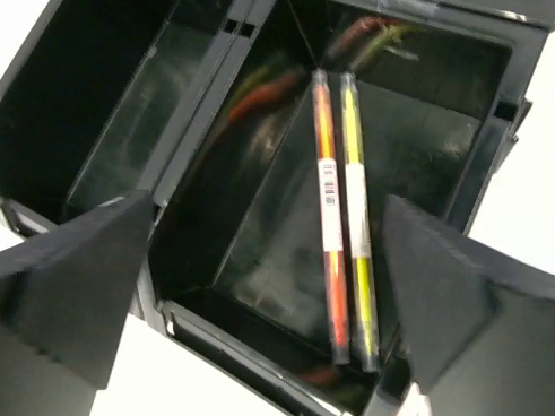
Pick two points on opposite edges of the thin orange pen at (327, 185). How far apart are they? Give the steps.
Physical span ≈ 15.6 cm
Opposite edges: (320, 71), (340, 363)
Span in the image = √((340 − 320)² + (363 − 71)²) = 293 px
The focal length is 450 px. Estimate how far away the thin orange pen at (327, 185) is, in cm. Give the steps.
Distance = focal length × physical span / span in the image = 450 × 15.6 / 293 = 24.0 cm
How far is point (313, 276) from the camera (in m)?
0.23
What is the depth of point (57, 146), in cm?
26.9
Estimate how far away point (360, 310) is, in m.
0.21
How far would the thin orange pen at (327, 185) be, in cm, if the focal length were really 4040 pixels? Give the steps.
Distance = focal length × physical span / span in the image = 4040 × 15.6 / 293 = 215.1 cm
